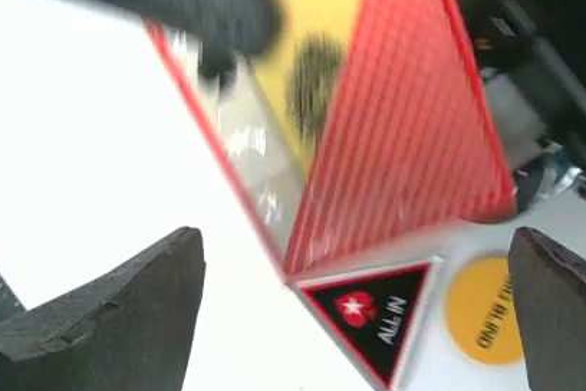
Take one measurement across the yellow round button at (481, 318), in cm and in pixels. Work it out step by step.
Actual span ≈ 4.6 cm
Edges: (471, 261), (489, 364)
Apparent span = √((489 − 471)² + (364 − 261)²) = 105 px
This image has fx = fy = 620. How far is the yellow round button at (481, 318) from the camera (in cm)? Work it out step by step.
Distance from the camera = focal length × actual span / apparent span = 620 × 4.6 / 105 = 27.2 cm
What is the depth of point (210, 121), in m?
0.144
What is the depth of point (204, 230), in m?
0.272
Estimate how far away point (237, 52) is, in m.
0.130
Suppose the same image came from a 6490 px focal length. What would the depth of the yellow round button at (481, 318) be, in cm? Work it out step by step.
Distance from the camera = focal length × actual span / apparent span = 6490 × 4.6 / 105 = 284.3 cm
